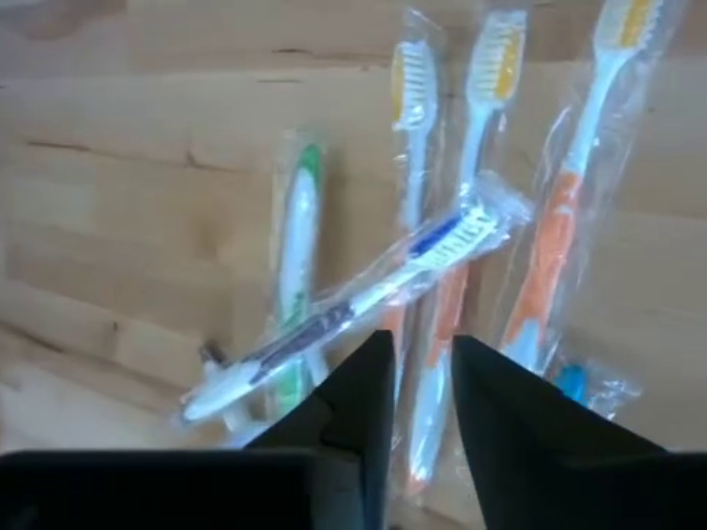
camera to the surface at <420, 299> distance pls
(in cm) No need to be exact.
19 cm.
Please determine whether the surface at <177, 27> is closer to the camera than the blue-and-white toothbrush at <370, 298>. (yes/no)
No.
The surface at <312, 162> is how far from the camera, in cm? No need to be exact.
23 cm.
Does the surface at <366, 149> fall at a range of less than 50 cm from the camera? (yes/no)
Yes.
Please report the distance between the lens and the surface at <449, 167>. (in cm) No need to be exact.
19 cm.
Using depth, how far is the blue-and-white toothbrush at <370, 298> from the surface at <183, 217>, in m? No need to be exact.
0.13 m.
